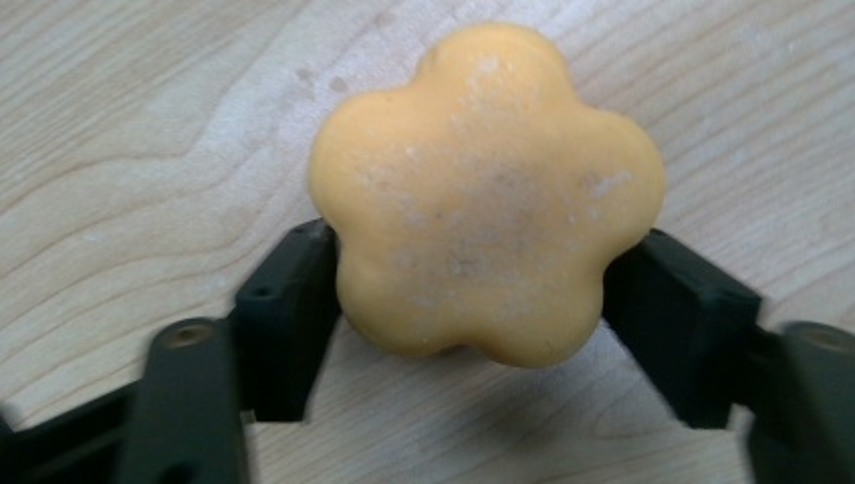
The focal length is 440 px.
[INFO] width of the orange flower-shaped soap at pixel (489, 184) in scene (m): 0.055
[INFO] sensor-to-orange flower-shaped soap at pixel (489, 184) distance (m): 0.068
